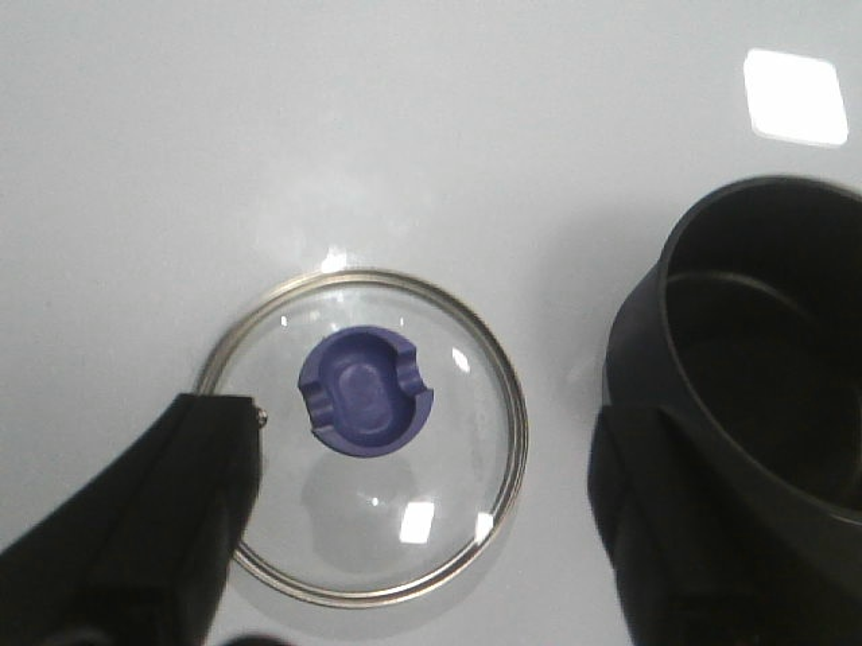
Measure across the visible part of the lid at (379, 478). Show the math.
True size ~ 17.4 cm
Opposite edges: (332, 273), (407, 597)
Apparent size = sqrt((407 - 332)**2 + (597 - 273)**2) = 333 px
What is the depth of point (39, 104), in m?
0.407
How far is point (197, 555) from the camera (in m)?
0.078
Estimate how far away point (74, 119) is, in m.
0.406
